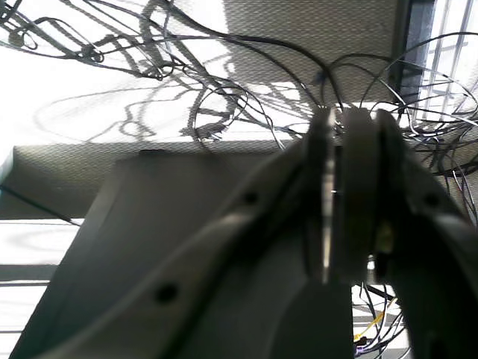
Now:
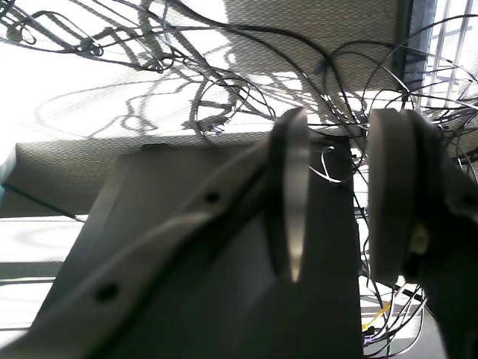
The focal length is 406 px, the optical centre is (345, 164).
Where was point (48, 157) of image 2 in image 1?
[46, 160]
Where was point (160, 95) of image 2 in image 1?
[159, 101]
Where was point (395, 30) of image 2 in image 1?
[392, 44]
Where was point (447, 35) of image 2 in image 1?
[443, 50]
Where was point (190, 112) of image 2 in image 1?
[188, 119]
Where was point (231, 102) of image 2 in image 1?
[229, 110]
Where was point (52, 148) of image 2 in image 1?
[50, 152]
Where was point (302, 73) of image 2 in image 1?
[300, 83]
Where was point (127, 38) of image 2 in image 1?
[127, 45]
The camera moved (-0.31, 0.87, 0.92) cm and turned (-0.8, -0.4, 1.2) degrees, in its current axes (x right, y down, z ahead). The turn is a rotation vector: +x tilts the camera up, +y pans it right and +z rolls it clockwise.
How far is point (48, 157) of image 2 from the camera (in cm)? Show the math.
In image 1: (46, 160)
Lens distortion: small
Without the rotation = (46, 160) rotated by (0.8, 0.4, -1.2) degrees = (50, 161)
Parallax in y = 161 - 157 = 4 px, too small to triangulate
Estimated depth ~ 94.8 cm
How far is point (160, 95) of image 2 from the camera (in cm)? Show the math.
In image 1: (159, 101)
Lens distortion: small
Without the rotation = (159, 101) rotated by (0.8, 0.4, -1.2) degrees = (161, 99)
Parallax in y = 99 - 95 = 4 px, too small to triangulate
Estimated depth ~ 80.8 cm
